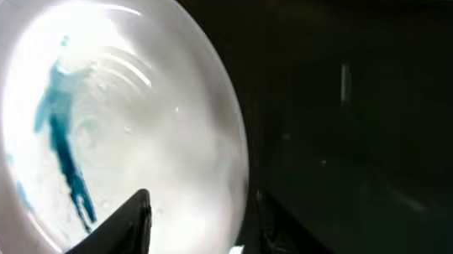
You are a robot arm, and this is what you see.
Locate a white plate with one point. (129, 95)
